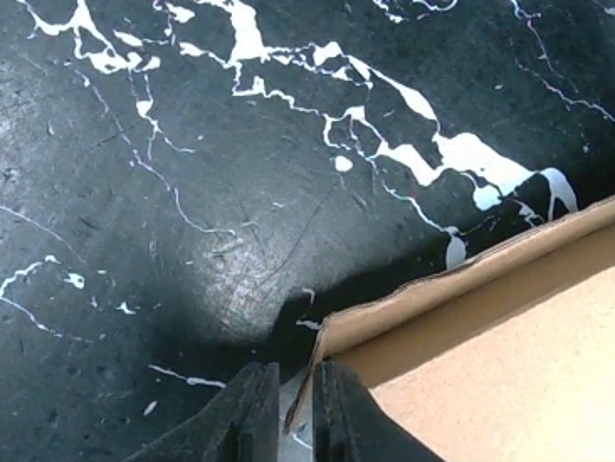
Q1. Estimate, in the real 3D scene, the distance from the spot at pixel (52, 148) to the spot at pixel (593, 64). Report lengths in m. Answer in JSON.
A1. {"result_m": 0.152}

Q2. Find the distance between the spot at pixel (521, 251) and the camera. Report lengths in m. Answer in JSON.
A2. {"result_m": 0.170}

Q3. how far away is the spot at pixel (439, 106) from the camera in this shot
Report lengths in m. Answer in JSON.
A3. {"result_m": 0.184}

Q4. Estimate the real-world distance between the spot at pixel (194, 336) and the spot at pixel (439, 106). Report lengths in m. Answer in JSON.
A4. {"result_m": 0.090}

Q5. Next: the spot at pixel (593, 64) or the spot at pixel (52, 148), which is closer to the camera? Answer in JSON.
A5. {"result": "spot at pixel (52, 148)"}

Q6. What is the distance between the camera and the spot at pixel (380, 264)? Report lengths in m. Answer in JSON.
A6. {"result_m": 0.179}

